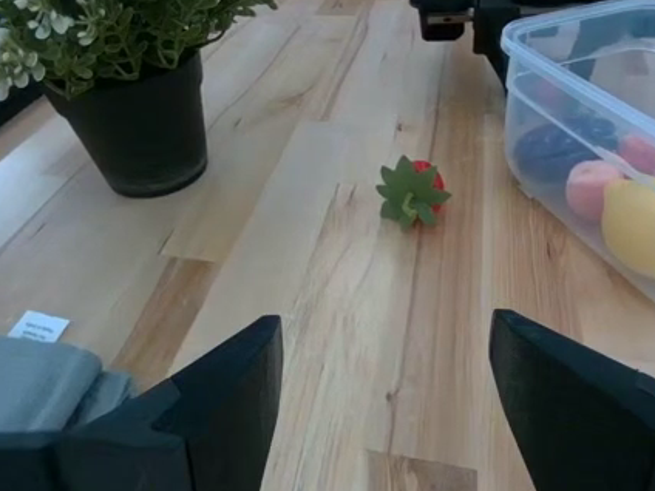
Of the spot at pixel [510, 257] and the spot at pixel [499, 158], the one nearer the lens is the spot at pixel [510, 257].
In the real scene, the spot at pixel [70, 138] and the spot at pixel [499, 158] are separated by 0.304 metres, point to point.
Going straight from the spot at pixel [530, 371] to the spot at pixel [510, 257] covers 0.180 metres.
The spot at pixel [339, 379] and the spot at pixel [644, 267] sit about 0.144 metres from each other.
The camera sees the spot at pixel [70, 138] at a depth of 0.368 metres.
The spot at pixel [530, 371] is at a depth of 0.086 metres.
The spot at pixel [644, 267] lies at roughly 0.219 metres from the camera.
